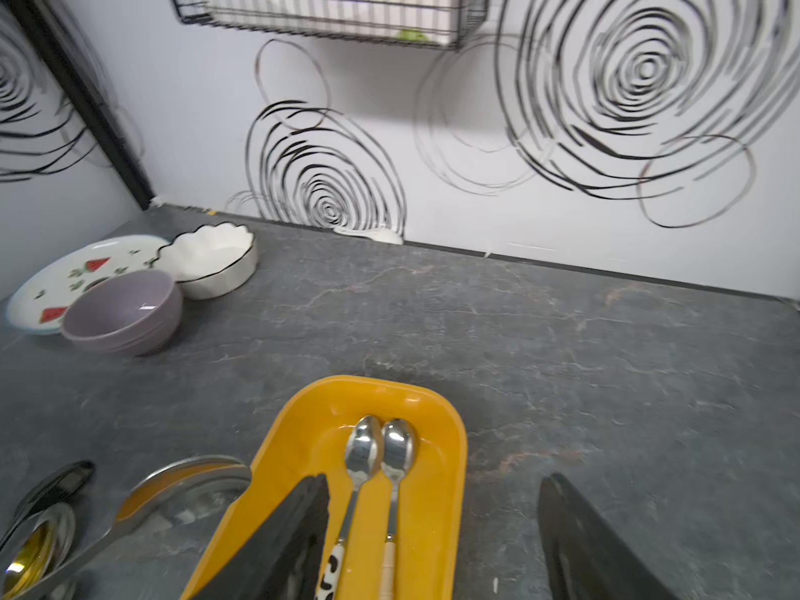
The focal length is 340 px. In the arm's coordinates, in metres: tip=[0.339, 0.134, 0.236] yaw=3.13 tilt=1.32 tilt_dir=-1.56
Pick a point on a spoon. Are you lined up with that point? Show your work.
Spoon: at (364, 447)
Going straight down, the gripper lands: below the image
Gap right in the image ≈ -0.080 m
Gap up in the image ≈ 0.111 m
Image right, in the arm's axes = (cos(yaw), sin(yaw)) = (cos(3.13), sin(3.13)) = (-1.000, 0.012)
Image up, in the arm's axes = (-sin(yaw), cos(yaw)) = (-0.012, -1.000)
Move = gap right × image right + gap up × image up = -0.080 × (-1.000, 0.012) + 0.111 × (-0.012, -1.000) = (0.079, -0.112) m
Goal = tip + move = (0.339, 0.134) + (0.079, -0.112) = (0.418, 0.022) m
Length of the move = √(0.079² + (-0.112)²) = 0.137 m
Lined up (within 0.02 m)? 0.137 ≥ 0.02, so no
